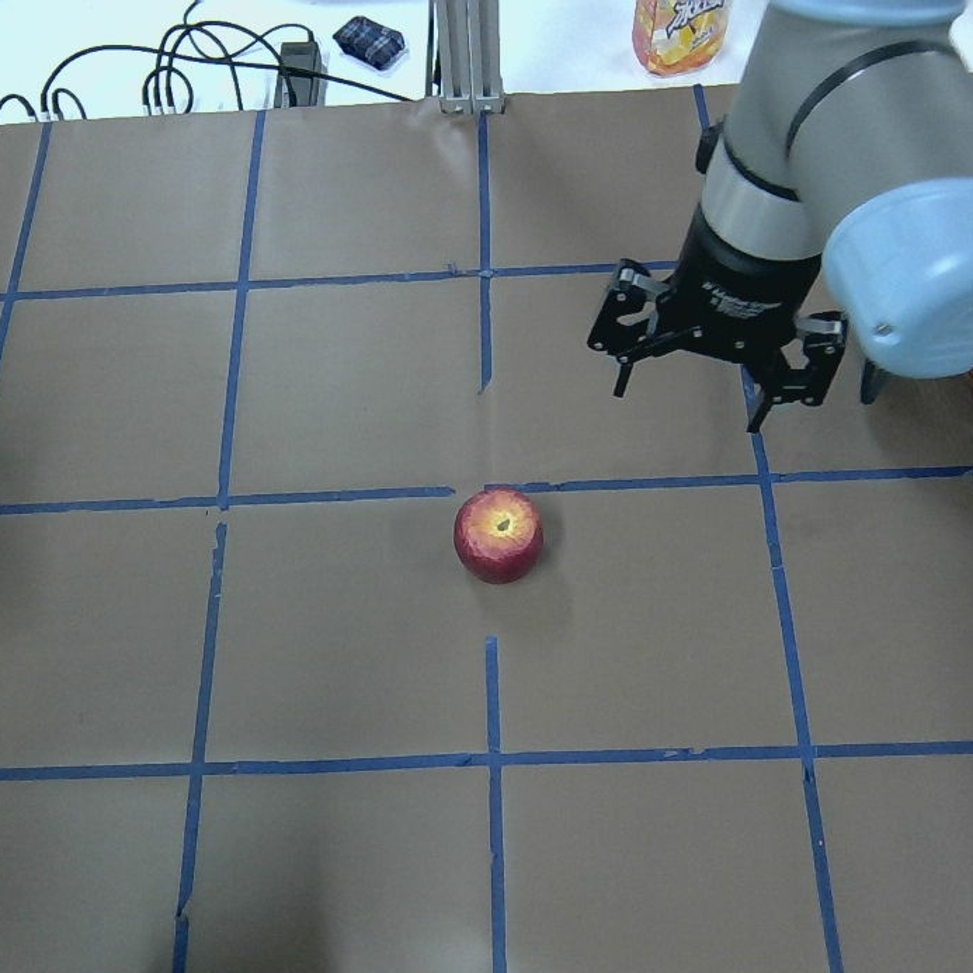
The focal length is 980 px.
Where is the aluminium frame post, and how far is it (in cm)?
(468, 31), 97.2 cm
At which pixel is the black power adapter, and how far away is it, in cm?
(289, 90), 116.1 cm
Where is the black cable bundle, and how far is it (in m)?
(228, 47), 1.219 m
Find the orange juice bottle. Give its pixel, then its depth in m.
(669, 37), 1.143 m
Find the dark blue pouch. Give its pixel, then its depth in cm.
(381, 47), 120.4 cm
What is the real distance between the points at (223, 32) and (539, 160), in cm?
49.4
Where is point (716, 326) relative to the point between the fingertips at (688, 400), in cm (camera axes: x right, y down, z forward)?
-1.1, -2.9, -12.0
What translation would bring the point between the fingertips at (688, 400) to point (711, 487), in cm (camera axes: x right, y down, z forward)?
6.5, 5.6, 20.2
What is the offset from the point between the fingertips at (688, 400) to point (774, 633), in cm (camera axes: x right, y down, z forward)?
10.5, 17.8, 14.9
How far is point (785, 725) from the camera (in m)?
0.785
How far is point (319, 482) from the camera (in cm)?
89.9
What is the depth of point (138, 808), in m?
0.785
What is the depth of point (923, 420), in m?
0.890
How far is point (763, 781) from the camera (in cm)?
76.8
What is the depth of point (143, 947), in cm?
74.2
